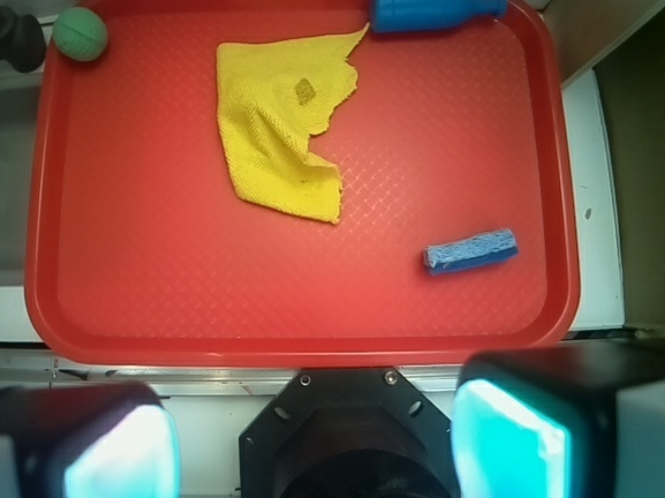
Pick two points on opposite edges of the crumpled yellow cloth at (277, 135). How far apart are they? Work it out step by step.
True span ≈ 14.8 cm
Edge pixels: (267, 206), (292, 40)
Span in the image = √((292 − 267)² + (206 − 40)²) = 168 px
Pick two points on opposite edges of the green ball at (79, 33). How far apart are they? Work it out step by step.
True span ≈ 4.4 cm
Edge pixels: (56, 22), (105, 47)
Span in the image = √((105 − 56)² + (47 − 22)²) = 55 px
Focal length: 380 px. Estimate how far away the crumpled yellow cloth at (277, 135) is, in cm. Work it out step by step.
Distance from the camera = focal length × true span / span in the image = 380 × 14.8 / 168 = 33.5 cm
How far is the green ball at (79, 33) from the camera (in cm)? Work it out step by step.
Distance from the camera = focal length × true span / span in the image = 380 × 4.4 / 55 = 30.4 cm
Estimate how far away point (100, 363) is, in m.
0.291
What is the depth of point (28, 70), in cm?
32.1
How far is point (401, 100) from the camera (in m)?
0.324
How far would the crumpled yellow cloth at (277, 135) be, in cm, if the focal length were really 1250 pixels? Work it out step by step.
Distance from the camera = focal length × true span / span in the image = 1250 × 14.8 / 168 = 110.1 cm
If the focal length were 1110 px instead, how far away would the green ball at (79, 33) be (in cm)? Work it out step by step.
Distance from the camera = focal length × true span / span in the image = 1110 × 4.4 / 55 = 88.8 cm
